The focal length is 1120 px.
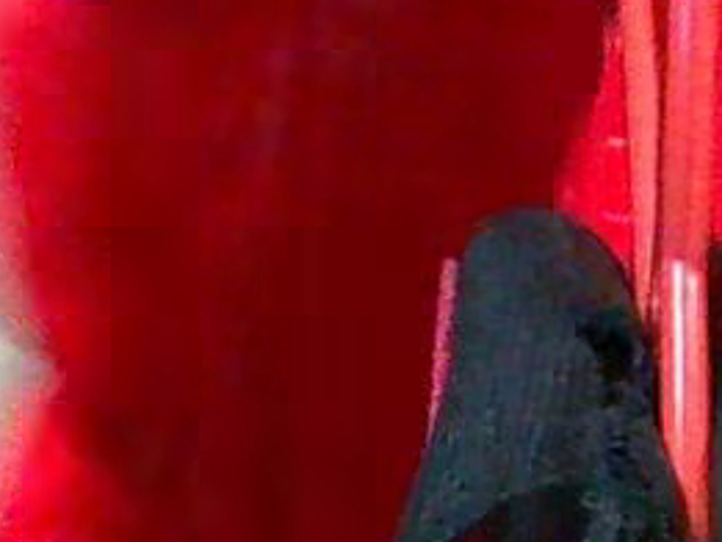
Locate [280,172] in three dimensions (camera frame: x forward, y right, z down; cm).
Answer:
(16.0, -1.1, -1.4)

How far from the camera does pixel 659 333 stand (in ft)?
0.239

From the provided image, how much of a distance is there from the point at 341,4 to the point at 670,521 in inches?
3.97

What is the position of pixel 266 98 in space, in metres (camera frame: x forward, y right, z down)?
(0.152, -0.012, -0.023)

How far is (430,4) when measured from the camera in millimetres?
149

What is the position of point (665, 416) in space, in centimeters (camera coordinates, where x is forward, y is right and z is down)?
(7.0, 1.9, 0.9)

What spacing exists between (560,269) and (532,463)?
1.8cm

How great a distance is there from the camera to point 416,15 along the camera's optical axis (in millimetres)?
150

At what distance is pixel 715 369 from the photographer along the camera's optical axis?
73mm

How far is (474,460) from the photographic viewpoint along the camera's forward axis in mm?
65

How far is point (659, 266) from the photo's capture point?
7.4 centimetres

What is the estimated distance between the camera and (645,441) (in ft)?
0.214

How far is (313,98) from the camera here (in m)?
0.155

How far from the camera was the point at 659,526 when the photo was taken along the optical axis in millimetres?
61
